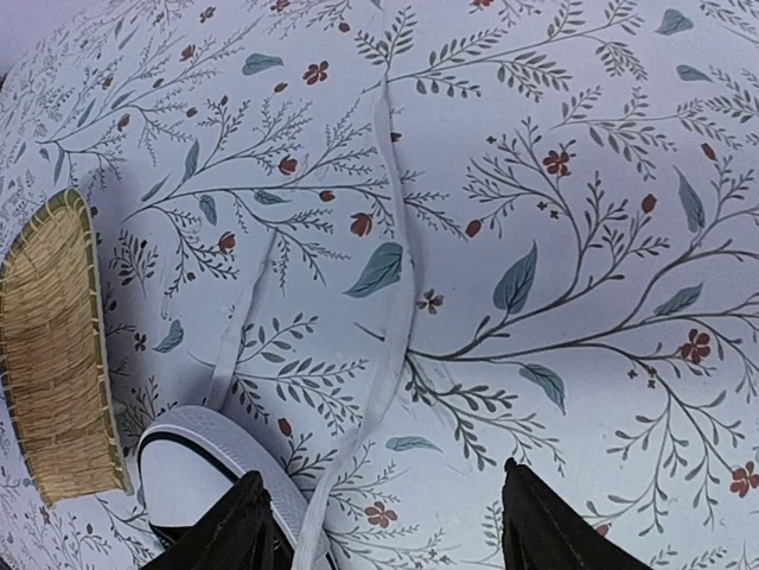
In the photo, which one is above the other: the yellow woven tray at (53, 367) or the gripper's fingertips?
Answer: The yellow woven tray at (53, 367).
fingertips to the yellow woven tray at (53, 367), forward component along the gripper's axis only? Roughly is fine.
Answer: Approx. 12 cm.
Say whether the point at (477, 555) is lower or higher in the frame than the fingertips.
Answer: Lower.
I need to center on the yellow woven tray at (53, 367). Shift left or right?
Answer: Left.
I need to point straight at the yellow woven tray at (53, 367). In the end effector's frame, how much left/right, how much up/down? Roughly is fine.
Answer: 25 cm left and 7 cm down.
